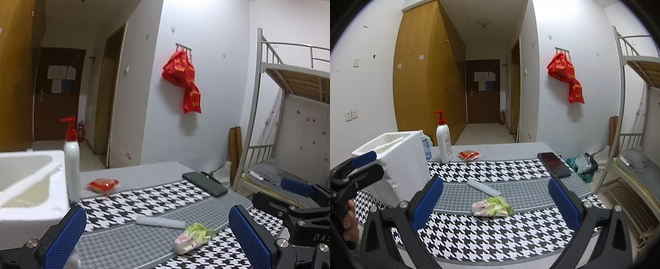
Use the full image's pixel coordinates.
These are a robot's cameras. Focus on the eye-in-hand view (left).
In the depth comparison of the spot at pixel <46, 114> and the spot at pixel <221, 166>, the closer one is the spot at pixel <221, 166>.
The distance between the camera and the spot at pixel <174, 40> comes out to 1.5 m.
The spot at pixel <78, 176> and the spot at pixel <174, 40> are 1.5 m apart.
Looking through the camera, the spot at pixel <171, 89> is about 1.6 m away.
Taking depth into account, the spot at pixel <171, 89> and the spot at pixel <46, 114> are 2.9 m apart.
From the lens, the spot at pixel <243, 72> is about 2.2 m away.
